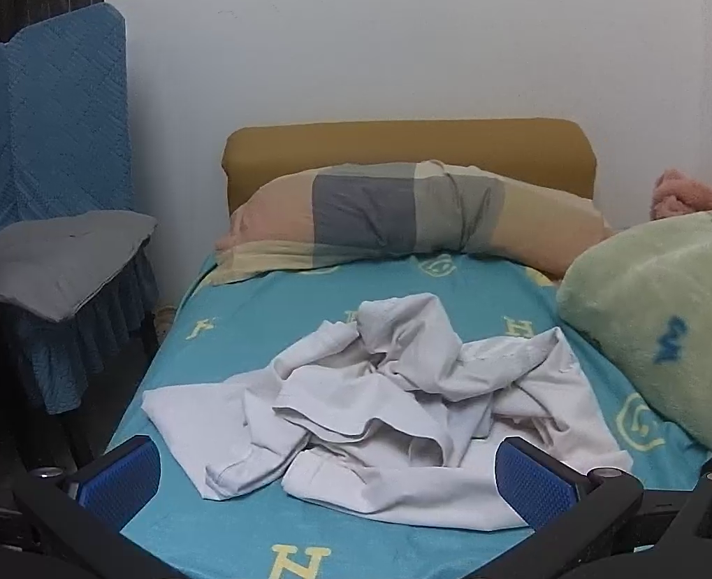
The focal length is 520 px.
How far into the scene is the blue-covered chair, counting from the camera?
1.005 metres.
Check which of the crumpled pale grey garment at (395,410) and the spot at pixel (419,59) is farther from the camera.
The spot at pixel (419,59).
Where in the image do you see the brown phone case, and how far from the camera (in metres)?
No brown phone case in view.
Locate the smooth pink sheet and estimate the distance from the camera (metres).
Not in the image.
distance from camera to the spot at pixel (519,29)?
1.071 metres.
